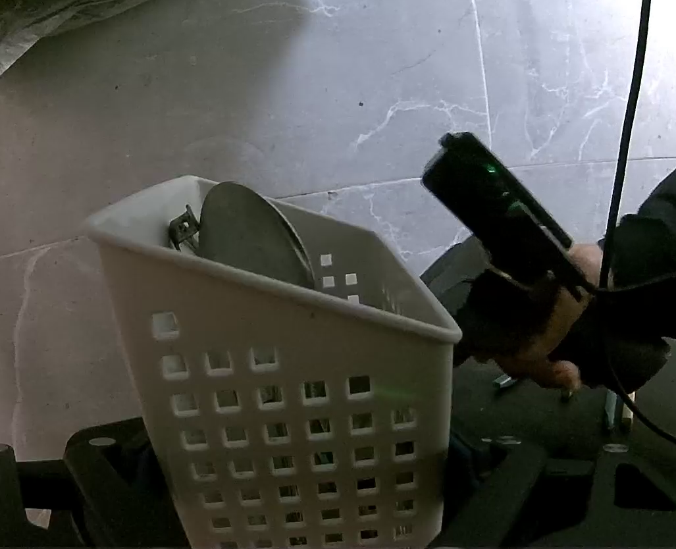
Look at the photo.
> Report the point-to-point distance between the point at (536, 110) and the point at (234, 109). Answer in mm.
261
> Report the point-to-point distance between the point at (301, 182) and the point at (597, 4). Answer in mm.
365
> Report the point-to-point distance between the point at (338, 65) and the point at (166, 424). Answer in mm.
298
> Given 510 mm, is the point at (234, 109) nearer the camera than that? True or false?
True.
> distance camera the point at (338, 65)
Answer in mm.
330
